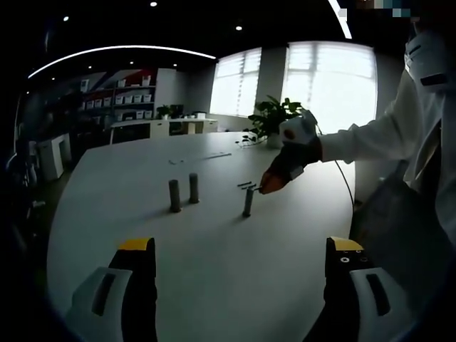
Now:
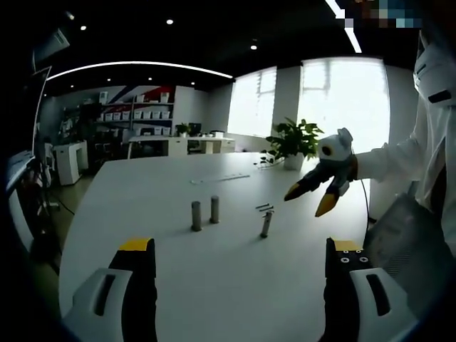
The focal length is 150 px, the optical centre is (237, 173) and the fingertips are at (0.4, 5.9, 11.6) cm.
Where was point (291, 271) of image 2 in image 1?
[276, 253]
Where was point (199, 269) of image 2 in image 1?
[179, 253]
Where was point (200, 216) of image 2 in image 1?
[179, 196]
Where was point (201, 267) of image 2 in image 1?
[182, 250]
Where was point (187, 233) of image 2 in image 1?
[166, 214]
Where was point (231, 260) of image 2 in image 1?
[212, 241]
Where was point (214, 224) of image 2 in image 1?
[193, 203]
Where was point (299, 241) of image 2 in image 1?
[283, 220]
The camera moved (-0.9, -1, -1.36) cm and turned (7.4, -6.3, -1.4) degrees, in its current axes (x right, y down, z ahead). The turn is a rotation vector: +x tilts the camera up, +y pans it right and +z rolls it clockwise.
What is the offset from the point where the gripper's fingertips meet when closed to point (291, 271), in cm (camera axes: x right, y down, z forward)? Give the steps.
Match in image 1: (276, 253)
Lens distortion: too large to triangulate
Estimated depth: about 21.0 cm
Right of the camera: about 9.4 cm
Down from the camera: about 17.2 cm
From the fingertips = (right, down, depth) - fingertips = (9.4, 17.2, 21.0) - (0.4, 5.9, 11.6) = (9.0, 11.3, 9.4) cm
Between the fingers? no
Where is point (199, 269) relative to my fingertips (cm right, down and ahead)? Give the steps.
Match in image 1: (179, 253)
Lens distortion: too large to triangulate
Estimated depth: about 20.4 cm
Right of the camera: about -6.2 cm
Down from the camera: about 15.7 cm
From the fingertips = (right, down, depth) - fingertips = (-6.2, 15.7, 20.4) - (0.4, 5.9, 11.6) = (-6.6, 9.8, 8.8) cm
Between the fingers? no
